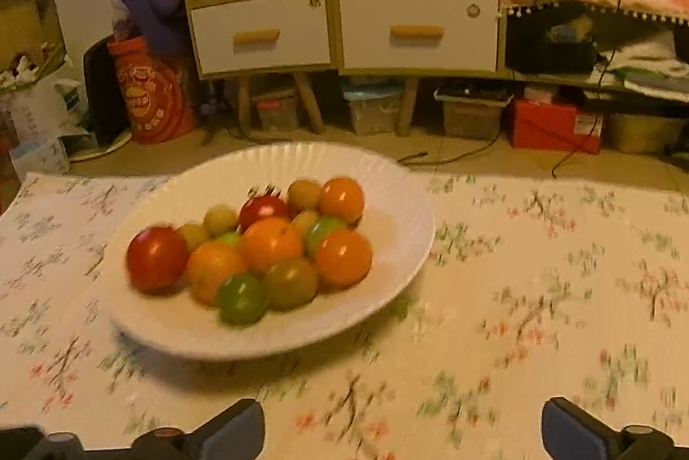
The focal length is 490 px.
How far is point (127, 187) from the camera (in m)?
0.412
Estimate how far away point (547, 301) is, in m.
0.278
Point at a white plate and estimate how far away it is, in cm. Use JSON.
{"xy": [397, 223], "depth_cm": 29.8}
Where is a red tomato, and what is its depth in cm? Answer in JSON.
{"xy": [158, 255], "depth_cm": 24.5}
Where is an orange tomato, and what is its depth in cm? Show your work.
Location: (270, 240)
Endpoints: (244, 256), (296, 229)
Apparent size = √((296 - 244)² + (256 - 229)²) = 59 px
Actual size ≈ 3.5 cm
Depth = focal length · actual size / apparent size = 490 · 3.5 / 59 = 29.1 cm
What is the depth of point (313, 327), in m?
0.231
